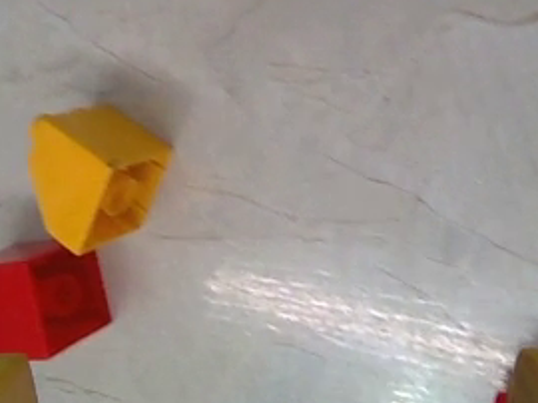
A card covers exactly one half of the image, right or left. Which half must it be if the tilted yellow brick at (x=98, y=178) is hidden? left
If the photo were flipped upside down, which of the red brick at (x=28, y=302) or the tilted yellow brick at (x=98, y=178) would end up nearer the bottom edge? the tilted yellow brick
